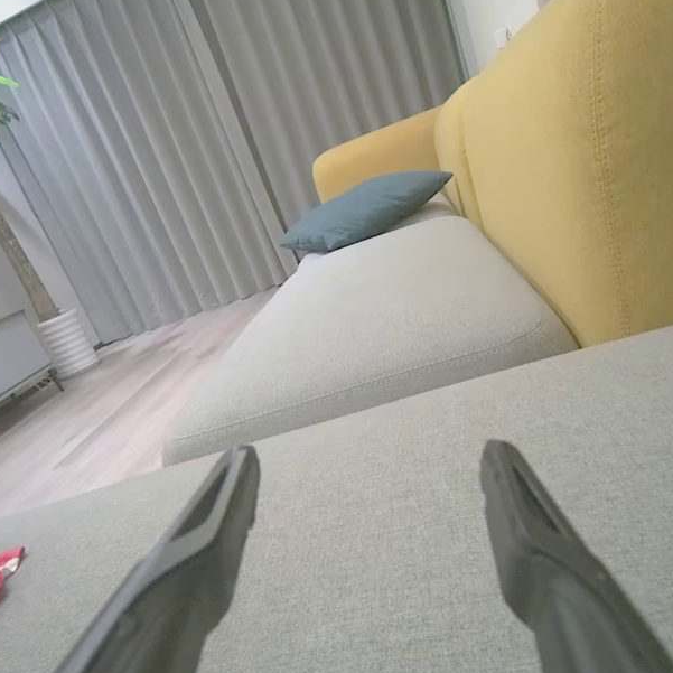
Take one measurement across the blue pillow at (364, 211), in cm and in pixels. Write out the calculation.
Real span: about 53.2 cm
Edges: (293, 249), (440, 171)
Span in pixels = sqrt((440 - 293)^2 + (249 - 171)^2) = 166 px
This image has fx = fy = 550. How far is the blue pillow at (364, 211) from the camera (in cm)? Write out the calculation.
Distance from the camera = focal length * real span / span in pixels = 550 * 53.2 / 166 = 176.3 cm
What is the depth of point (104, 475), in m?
1.666
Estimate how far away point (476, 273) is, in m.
0.868
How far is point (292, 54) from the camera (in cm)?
328.1
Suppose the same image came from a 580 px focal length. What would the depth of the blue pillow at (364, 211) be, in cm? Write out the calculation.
Distance from the camera = focal length * real span / span in pixels = 580 * 53.2 / 166 = 185.9 cm
